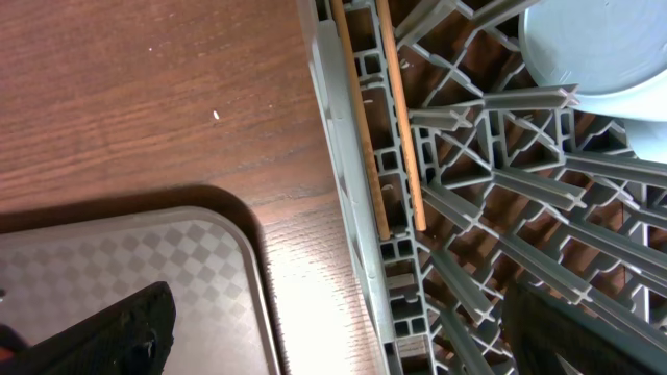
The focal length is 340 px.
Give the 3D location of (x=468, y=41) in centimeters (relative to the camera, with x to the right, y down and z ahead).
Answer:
(9.2, -9.6, 22.3)

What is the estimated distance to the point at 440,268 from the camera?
232 millimetres

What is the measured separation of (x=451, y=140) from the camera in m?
0.23

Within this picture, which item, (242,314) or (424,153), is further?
(242,314)

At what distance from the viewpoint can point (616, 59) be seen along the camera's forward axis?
15.3 centimetres

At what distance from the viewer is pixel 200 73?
24.3cm

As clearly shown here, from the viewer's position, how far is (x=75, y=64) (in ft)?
0.79

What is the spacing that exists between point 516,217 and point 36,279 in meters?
0.39

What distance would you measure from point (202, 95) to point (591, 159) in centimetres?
27.0

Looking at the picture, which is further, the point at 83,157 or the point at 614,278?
the point at 614,278

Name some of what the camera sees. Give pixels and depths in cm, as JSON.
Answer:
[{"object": "light-blue bowl", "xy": [610, 52], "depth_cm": 15.4}]

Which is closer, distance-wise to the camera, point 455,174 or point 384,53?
point 384,53

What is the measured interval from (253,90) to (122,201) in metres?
0.14

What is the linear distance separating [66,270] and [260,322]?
160 mm

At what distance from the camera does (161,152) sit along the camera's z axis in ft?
0.83

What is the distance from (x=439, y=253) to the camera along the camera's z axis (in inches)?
9.62

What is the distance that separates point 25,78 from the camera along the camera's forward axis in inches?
9.51

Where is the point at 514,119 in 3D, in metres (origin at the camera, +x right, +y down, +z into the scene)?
(0.128, -0.046, 0.234)
